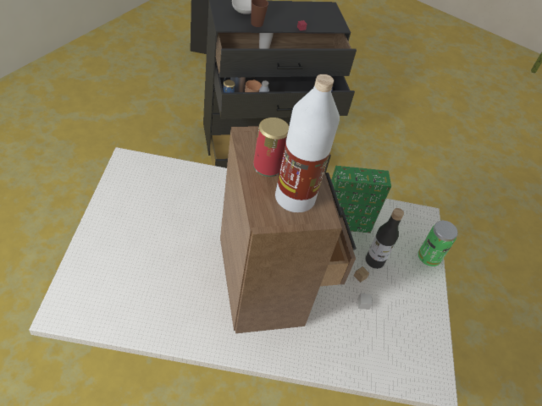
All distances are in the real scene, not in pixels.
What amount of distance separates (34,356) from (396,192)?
1996 mm

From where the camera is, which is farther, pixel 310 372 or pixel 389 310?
pixel 389 310

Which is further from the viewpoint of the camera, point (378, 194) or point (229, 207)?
point (378, 194)

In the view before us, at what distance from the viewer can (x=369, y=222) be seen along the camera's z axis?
165.7 centimetres

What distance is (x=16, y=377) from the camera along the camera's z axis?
2.119 metres

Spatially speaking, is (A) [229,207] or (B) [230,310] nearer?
(A) [229,207]

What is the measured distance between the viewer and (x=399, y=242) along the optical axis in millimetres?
1688

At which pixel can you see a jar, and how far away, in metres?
(438, 243), 1.555 metres

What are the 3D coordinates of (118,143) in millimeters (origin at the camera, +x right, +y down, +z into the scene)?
(-852, -333, 3012)

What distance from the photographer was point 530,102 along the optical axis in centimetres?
378.7

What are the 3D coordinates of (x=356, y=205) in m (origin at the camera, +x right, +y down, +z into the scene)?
(0.251, 0.009, 1.596)

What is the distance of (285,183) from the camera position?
109.1 cm

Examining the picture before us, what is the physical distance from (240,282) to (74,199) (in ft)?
5.726

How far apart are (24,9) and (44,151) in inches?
35.44

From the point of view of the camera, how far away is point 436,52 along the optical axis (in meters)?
4.047

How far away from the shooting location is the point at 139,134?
3.076 metres

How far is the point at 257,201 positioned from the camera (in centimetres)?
114.5

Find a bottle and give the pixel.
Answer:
(384, 240)

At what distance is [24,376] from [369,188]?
156.0 centimetres
